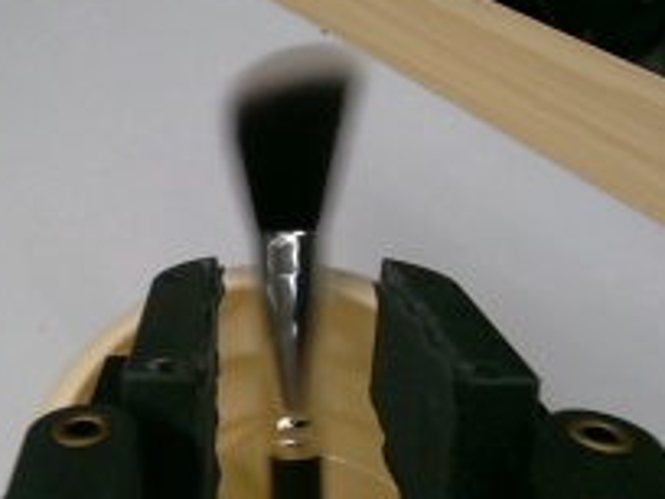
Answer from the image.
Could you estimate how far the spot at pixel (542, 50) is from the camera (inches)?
Its depth is about 15.2 inches.
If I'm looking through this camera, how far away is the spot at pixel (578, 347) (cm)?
It's about 25.0 centimetres away.
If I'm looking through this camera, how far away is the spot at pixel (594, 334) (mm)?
Somewhere near 253 millimetres.
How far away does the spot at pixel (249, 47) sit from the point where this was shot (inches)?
14.5 inches from the camera.
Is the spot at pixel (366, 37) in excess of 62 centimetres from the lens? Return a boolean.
false
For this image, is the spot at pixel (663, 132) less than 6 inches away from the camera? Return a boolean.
false
